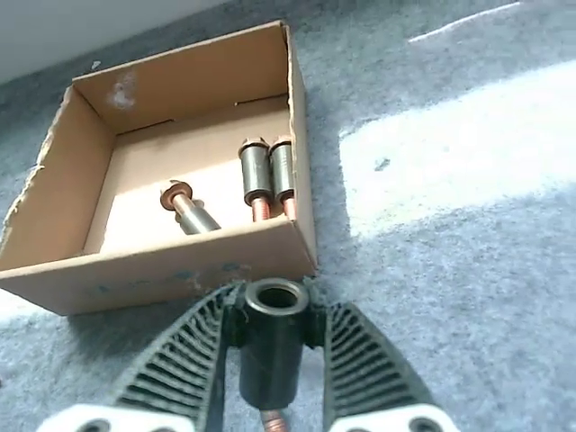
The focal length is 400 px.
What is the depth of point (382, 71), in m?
0.283
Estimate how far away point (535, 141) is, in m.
0.219
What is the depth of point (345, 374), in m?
0.089
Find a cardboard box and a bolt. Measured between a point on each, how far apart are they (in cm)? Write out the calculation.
Cardboard box: pixel (91, 242), depth ≈ 26.4 cm
Bolt: pixel (253, 153), depth ≈ 24.4 cm
Gap across the image ≈ 12.0 cm
Depth gap = 26.4 - 24.4 = 2.0 cm
Distance = sqrt(gap across the image^2 + depth gap^2) = sqrt(12.0^2 + 2.0^2) = 12.2 cm
